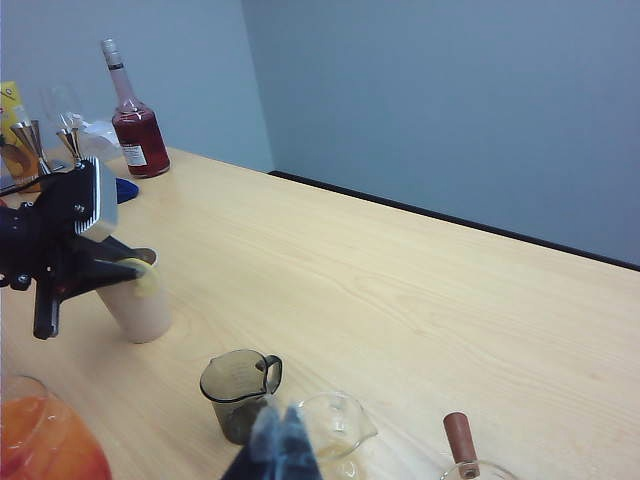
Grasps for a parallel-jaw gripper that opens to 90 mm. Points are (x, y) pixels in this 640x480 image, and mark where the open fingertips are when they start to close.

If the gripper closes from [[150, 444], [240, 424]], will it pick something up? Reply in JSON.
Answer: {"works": false, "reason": "finger_hits_object"}

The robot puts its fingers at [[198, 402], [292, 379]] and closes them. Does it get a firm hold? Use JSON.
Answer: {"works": true}

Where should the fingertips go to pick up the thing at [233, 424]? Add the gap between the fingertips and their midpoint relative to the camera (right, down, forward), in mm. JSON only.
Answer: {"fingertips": [[198, 399], [288, 389]], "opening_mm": 82, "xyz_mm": [-74, 140, 408]}

